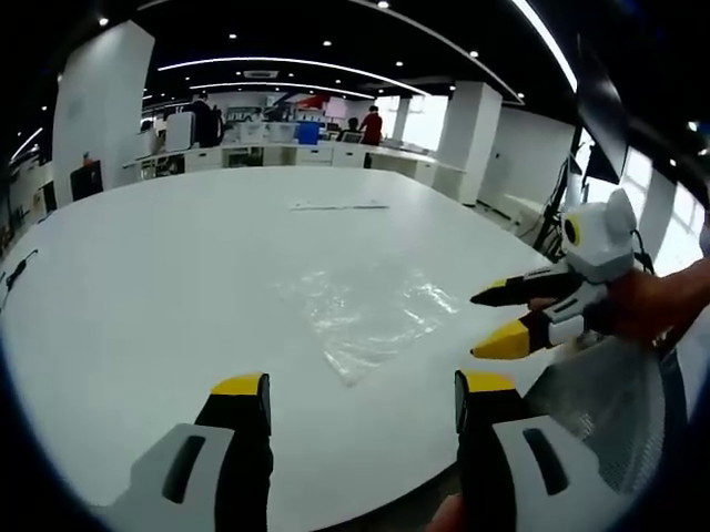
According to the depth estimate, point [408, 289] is 14.2 in from the camera.
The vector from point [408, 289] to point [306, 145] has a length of 94.9 in.
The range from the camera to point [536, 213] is 70.2 in.
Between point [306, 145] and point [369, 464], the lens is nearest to point [369, 464].
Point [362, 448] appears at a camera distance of 6.1 in.
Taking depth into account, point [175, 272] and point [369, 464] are 14.5 in apart.
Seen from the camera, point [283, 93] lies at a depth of 199.9 in.
